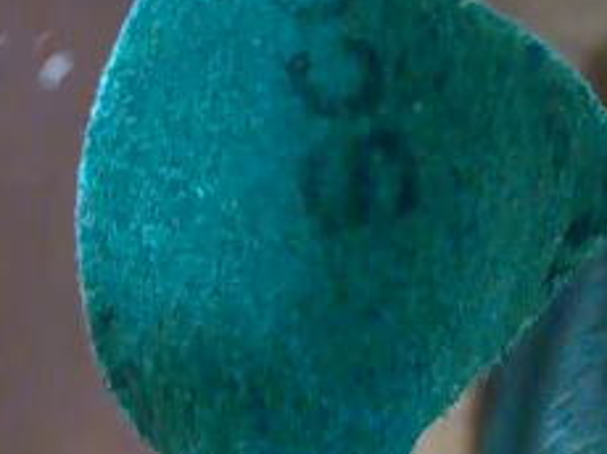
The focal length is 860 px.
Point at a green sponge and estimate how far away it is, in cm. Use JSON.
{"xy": [365, 170], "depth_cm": 7.7}
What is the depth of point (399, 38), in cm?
8.0
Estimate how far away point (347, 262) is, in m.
0.076
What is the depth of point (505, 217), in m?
0.080
